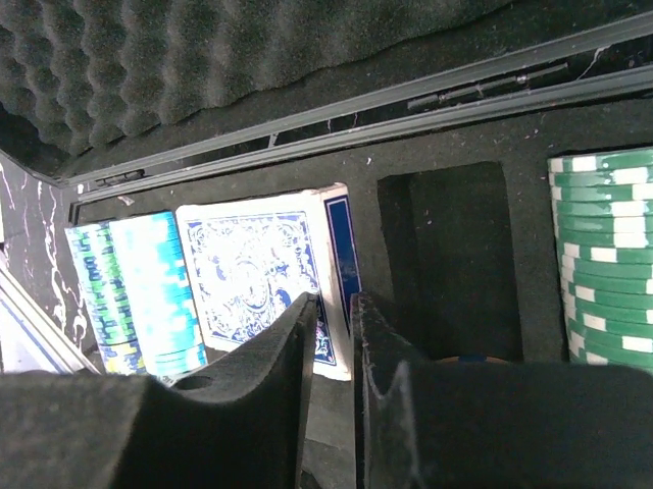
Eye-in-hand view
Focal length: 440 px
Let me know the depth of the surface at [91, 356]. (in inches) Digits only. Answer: 17.6
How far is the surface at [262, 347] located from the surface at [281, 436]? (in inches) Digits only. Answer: 0.7
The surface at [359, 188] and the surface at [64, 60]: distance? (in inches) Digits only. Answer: 6.2
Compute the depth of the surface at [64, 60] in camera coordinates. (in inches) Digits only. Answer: 8.1
